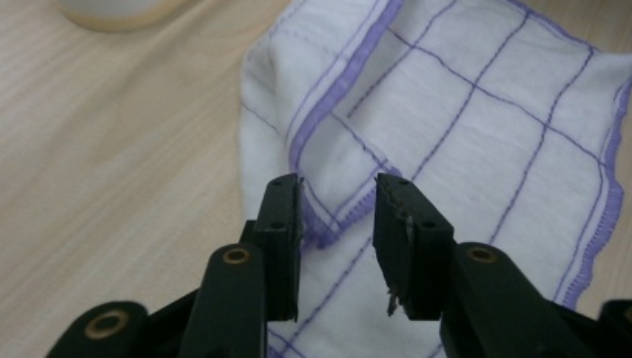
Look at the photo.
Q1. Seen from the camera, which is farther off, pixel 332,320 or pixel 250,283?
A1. pixel 332,320

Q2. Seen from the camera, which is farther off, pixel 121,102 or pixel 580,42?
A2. pixel 580,42

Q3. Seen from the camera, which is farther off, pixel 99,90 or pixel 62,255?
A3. pixel 99,90

